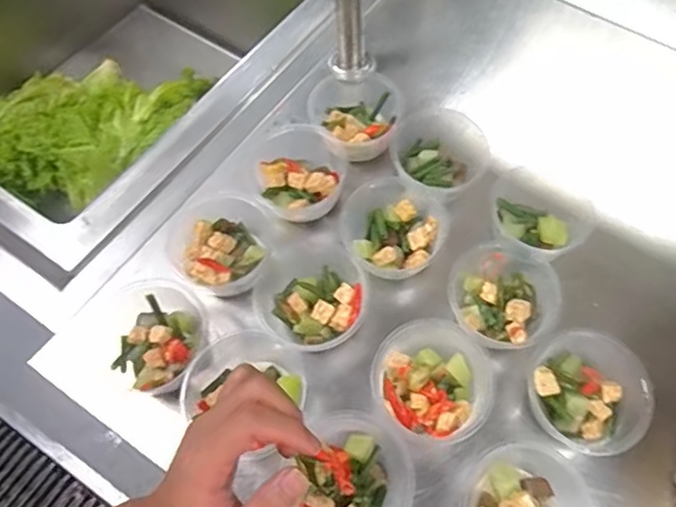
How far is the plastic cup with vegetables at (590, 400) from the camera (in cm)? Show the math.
Opposite edges: (527, 396), (654, 396)
Real span ≈ 11.1 cm
Span in the image = 654 − 527 = 127 px
Focal length ≈ 560 px
Distance = focal length × real span / span in the image = 560 × 11.1 / 127 = 48.9 cm
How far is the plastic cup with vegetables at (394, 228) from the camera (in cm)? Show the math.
Opposite edges: (339, 228), (449, 228)
Real span ≈ 11.4 cm
Span in the image = 449 − 339 = 110 px
Distance = focal length × real span / span in the image = 560 × 11.4 / 110 = 58.0 cm
